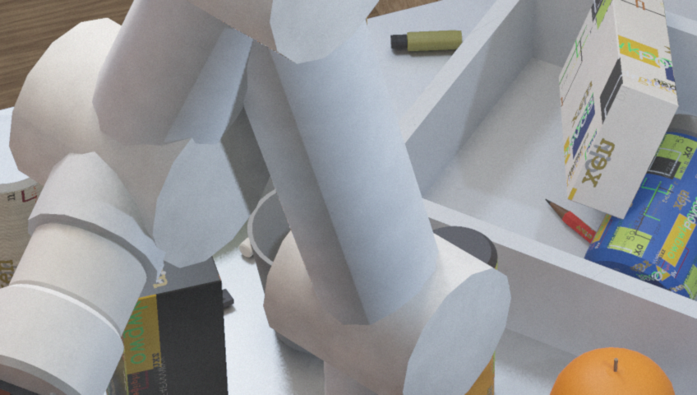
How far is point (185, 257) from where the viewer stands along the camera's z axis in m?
1.734

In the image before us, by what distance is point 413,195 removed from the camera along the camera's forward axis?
1782mm

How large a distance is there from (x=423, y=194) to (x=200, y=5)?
0.661m

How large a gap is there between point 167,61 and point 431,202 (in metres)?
0.511

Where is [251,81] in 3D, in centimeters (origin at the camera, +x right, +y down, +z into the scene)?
(-4.9, -5.9, 165.3)

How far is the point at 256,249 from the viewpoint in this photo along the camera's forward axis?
2078 millimetres

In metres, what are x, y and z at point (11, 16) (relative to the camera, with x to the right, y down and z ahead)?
(-0.374, -0.201, 3.610)

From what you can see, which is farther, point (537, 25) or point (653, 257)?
point (537, 25)

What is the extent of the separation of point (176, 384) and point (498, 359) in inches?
9.46

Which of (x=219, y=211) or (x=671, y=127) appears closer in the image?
(x=219, y=211)

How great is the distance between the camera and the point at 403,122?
2.179m

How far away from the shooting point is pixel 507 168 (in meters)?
2.250

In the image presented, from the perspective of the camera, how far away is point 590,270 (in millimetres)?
2076

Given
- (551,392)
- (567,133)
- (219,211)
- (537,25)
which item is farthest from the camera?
(537,25)

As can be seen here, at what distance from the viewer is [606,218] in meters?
2.117

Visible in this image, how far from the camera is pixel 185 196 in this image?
5.596ft

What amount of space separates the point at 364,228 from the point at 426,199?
1.547 ft
